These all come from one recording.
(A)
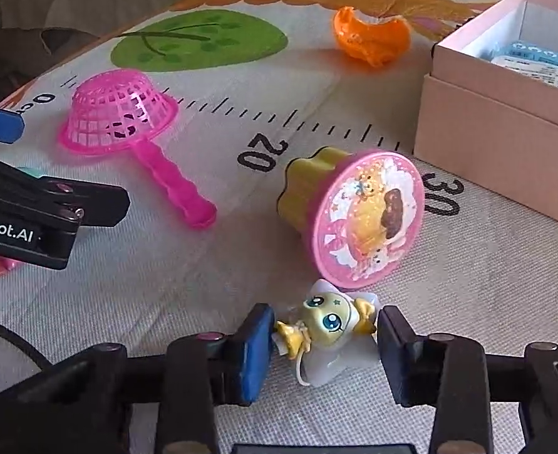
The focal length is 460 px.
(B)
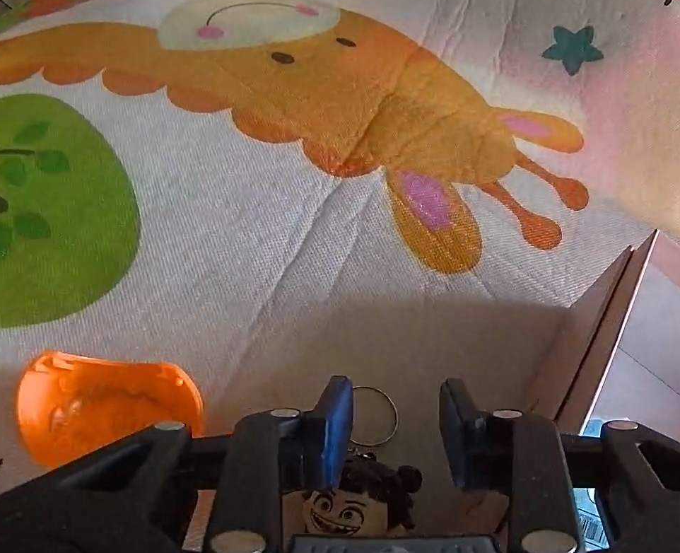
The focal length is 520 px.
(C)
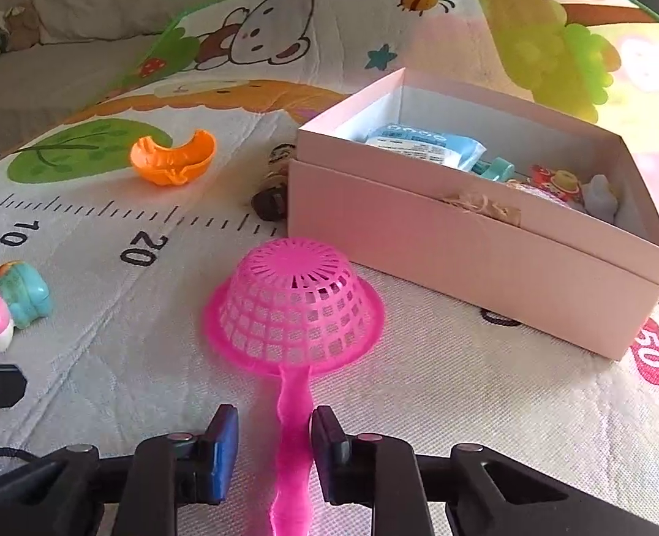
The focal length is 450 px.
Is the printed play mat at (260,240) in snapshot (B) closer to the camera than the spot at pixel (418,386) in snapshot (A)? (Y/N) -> N.
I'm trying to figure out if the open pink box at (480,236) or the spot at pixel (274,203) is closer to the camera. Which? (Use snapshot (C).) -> open pink box at (480,236)
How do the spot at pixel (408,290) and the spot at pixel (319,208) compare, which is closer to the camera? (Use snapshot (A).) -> spot at pixel (319,208)
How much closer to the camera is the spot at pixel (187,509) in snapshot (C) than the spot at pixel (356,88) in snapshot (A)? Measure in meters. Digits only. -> 0.173
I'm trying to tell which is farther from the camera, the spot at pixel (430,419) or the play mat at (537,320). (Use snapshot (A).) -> play mat at (537,320)
